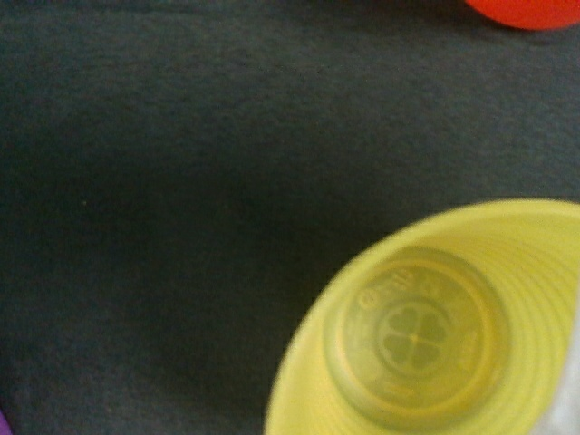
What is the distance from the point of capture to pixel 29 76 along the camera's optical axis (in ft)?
0.549

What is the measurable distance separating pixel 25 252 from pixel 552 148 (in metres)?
0.159

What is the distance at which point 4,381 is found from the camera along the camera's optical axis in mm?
168

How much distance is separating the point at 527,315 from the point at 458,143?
52 millimetres

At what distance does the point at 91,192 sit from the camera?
16.7 cm

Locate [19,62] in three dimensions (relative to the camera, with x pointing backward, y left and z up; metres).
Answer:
(-0.167, 0.082, 0.047)

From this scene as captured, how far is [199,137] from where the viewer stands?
0.166 metres

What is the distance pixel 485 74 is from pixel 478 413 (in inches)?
3.86

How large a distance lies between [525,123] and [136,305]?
12.7cm

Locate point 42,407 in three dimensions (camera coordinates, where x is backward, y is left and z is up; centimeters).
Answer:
(-16.8, 7.5, -5.7)

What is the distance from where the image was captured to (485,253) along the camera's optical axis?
0.145m

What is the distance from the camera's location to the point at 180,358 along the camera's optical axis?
0.167 metres

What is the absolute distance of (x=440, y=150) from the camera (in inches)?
6.44

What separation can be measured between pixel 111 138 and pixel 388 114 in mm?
83

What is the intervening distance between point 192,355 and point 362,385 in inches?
2.03

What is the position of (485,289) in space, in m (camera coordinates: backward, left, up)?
(-0.161, -0.056, -0.021)

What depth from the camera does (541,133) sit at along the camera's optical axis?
162 mm

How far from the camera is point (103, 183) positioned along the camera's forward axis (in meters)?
0.167
